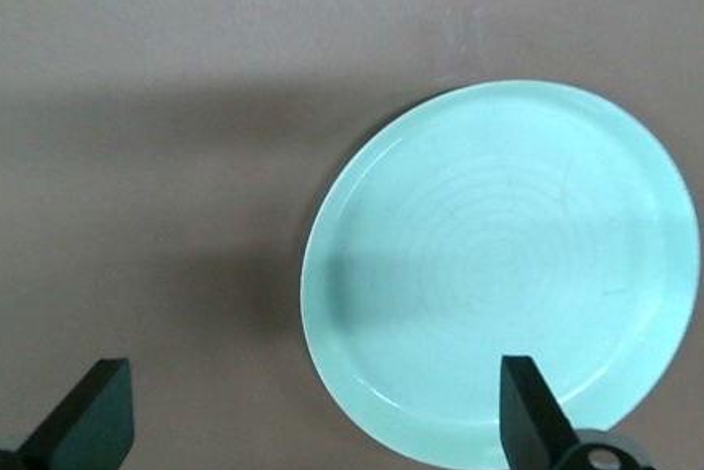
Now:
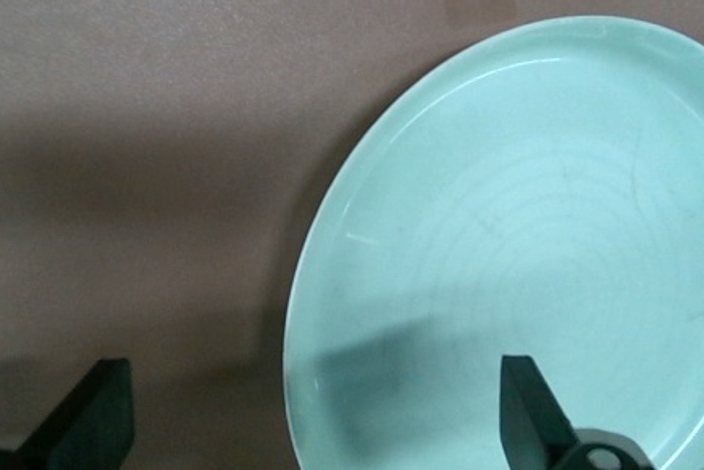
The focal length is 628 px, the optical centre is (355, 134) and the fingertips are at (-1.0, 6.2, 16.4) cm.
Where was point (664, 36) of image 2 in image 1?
[591, 98]
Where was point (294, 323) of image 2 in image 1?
[310, 257]
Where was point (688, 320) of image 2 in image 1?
[602, 295]
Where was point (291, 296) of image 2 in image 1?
[309, 239]
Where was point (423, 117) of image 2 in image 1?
[409, 136]
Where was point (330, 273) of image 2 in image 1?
[336, 230]
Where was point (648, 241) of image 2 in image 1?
[572, 235]
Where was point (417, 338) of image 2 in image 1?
[393, 279]
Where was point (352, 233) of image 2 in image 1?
[354, 207]
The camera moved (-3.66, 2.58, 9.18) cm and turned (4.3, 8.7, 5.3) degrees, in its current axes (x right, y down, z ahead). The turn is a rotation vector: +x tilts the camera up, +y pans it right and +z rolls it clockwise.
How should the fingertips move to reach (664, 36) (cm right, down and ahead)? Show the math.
Match in image 1: (591, 98)
Lens distortion: small
Corrected for the turn = (591, 98) rotated by (-4.3, -8.7, -5.3) degrees = (485, 129)
Parallax in x = 485 - 664 = -179 px
Pixels from centre = 485 - 355 = 130 px
Depth = (focal length * move right - pixels from centre * move ahead) / parallax = (628 * (-3.66) - 130 * 9.18) / (-179) = (-2298.48 - 1193.4) / (-179) = -3491.88 / (-179) = 19.5 cm
Right of the camera = (x - centre x) * depth / focal length = (664 - 355) * 19.5 / 628 = 9.6 cm
Down from the camera = (y - centre y) * depth / focal length = (36 - 134) * 19.5 / 628 = -3.0 cm
Offset = (right, down, depth) - fingertips = (9.6, -3.0, 19.5) - (-1.0, 6.2, 16.4) = (10.6, -9.2, 3.1) cm
Between the fingers? no
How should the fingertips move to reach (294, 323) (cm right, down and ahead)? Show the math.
Match in image 1: (310, 257)
Lens distortion: small
Corrected for the turn = (310, 257) rotated by (-4.3, -8.7, -5.3) degrees = (225, 318)
Parallax in x = 225 - 294 = -69 px
Pixels from centre = 225 - 355 = -130 px
Depth = (focal length * move right - pixels from centre * move ahead) / parallax = (628 * (-3.66) - (-130) * 9.18) / (-69) = (-2298.48 - (-1193.4)) / (-69) = -1105.08 / (-69) = 16.0 cm
Right of the camera = (x - centre x) * depth / focal length = (294 - 355) * 16.0 / 628 = -1.6 cm
Down from the camera = (y - centre y) * depth / focal length = (323 - 134) * 16.0 / 628 = 4.8 cm
Offset = (right, down, depth) - fingertips = (-1.6, 4.8, 16.0) - (-1.0, 6.2, 16.4) = (-0.6, -1.4, -0.4) cm
Between the fingers? maybe
